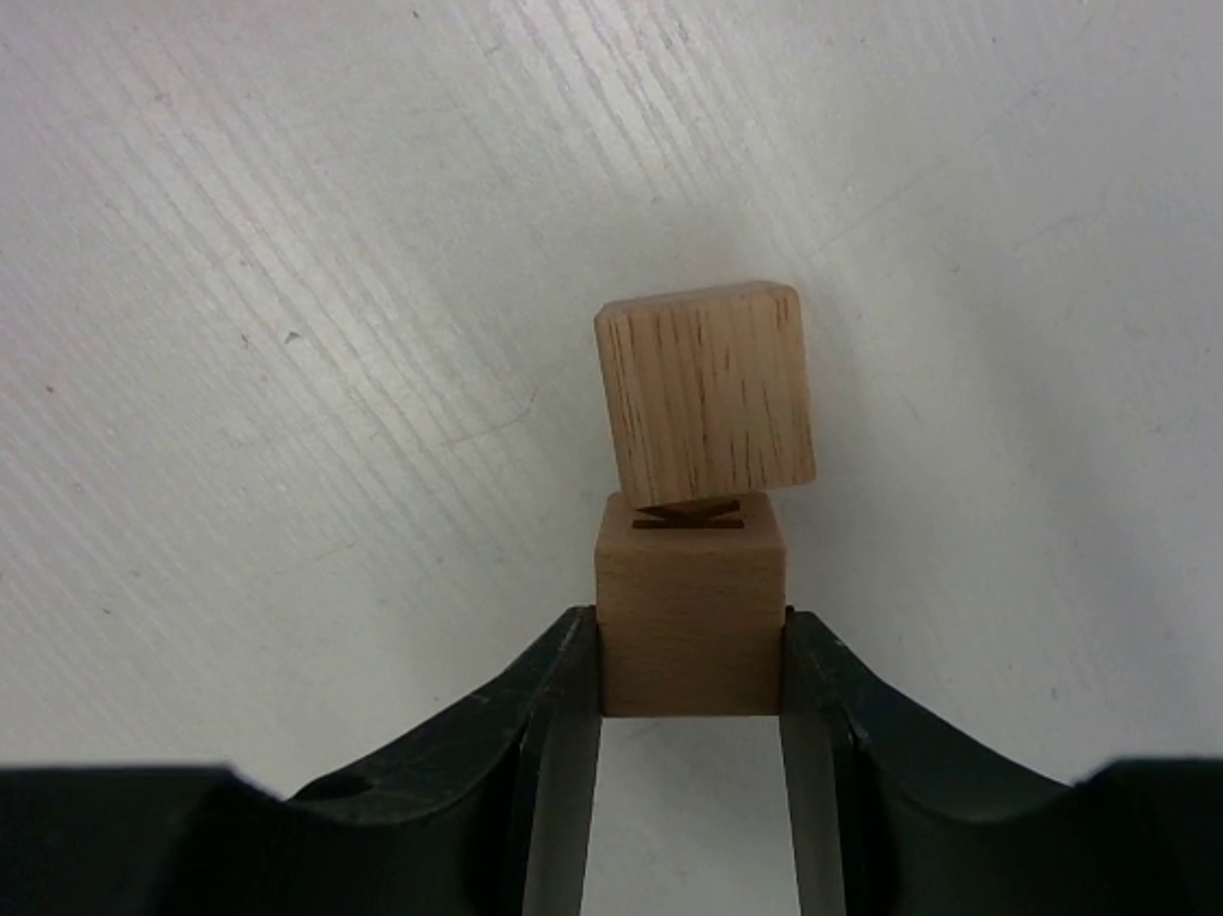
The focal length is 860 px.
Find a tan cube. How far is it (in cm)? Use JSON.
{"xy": [690, 610], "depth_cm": 13.4}
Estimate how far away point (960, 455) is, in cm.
16.0
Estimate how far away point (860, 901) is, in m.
0.072
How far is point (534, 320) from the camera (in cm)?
14.9
